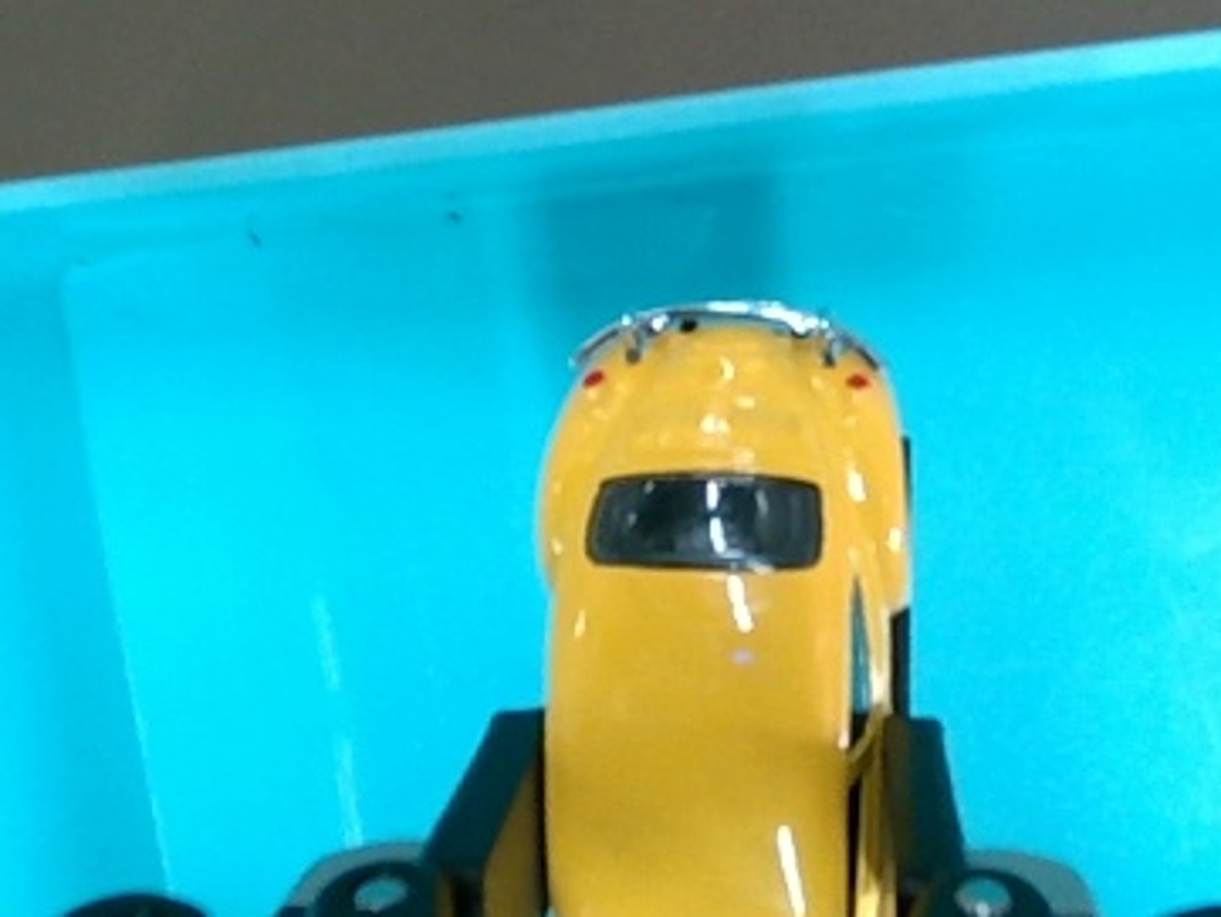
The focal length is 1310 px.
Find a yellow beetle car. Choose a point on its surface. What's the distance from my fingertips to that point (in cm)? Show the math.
Where the fingertips would meet: at (723, 793), depth ≈ 16.4 cm
Yellow beetle car: at (722, 505), depth ≈ 14.7 cm
Ahead = object depth − fingertip depth = 14.7 − 16.4 = -1.7 cm
Right of the fingertips ≈ 0.1 cm
Down from the fingertips ≈ -3.9 cm
Total distance = √(ahead² + right² + down²) = √((-1.7)² + 0.1² + (-3.9)²) = 4.3 cm
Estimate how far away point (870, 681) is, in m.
0.153
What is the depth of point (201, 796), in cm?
31.1
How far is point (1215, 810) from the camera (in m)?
0.277
